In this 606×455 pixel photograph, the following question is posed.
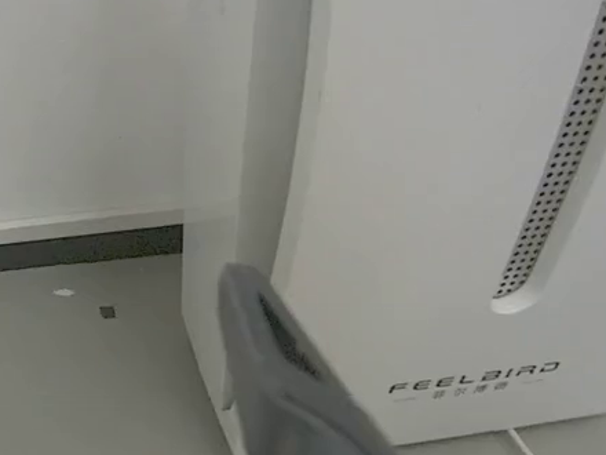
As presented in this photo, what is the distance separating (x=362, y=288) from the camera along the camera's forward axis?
19.78 inches

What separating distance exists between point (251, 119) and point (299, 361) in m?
0.364

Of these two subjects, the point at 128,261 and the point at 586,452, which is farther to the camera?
the point at 128,261

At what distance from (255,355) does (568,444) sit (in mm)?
681

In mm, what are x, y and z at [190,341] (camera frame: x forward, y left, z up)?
(675, 107, -114)

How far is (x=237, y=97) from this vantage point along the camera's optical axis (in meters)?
0.459

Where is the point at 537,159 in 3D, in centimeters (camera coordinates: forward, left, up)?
(48.9, -13.9, 4.2)

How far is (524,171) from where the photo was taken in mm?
490

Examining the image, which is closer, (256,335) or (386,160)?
(256,335)

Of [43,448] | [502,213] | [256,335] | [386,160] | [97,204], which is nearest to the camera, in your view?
[256,335]

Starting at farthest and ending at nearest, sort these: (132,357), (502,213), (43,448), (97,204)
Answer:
(97,204) → (132,357) → (43,448) → (502,213)

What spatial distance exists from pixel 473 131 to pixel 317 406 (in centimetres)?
38.7

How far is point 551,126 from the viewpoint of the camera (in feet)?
1.562

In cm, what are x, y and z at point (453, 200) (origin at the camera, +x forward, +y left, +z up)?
(48.3, -9.1, 1.6)

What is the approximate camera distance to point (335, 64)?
1.290ft

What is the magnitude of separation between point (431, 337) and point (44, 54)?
17.79 inches

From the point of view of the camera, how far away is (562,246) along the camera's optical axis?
54.6 cm

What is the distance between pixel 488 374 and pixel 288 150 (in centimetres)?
27.2

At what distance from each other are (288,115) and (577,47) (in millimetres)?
160

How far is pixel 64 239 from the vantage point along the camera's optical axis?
78.6 centimetres

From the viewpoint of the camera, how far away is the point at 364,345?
54.3 centimetres

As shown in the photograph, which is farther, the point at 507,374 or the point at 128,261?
the point at 128,261

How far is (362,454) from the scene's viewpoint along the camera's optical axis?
82mm
